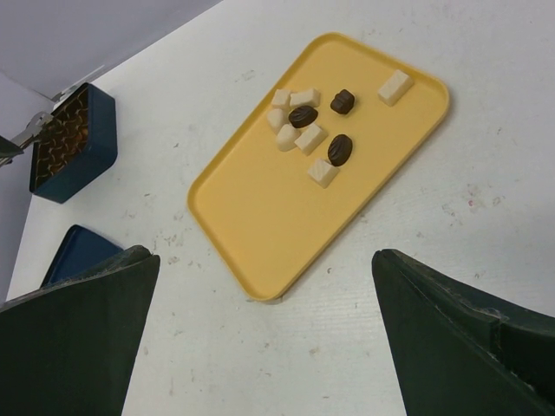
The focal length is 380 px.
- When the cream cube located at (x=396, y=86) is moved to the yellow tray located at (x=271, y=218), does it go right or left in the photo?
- left
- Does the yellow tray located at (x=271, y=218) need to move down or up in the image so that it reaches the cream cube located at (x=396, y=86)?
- up
